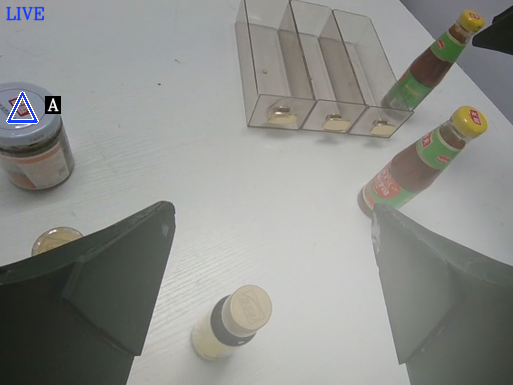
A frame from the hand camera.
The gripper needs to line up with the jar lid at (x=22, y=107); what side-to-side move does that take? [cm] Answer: left 21.8 cm
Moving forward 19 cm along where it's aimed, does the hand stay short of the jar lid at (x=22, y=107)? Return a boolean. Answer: false
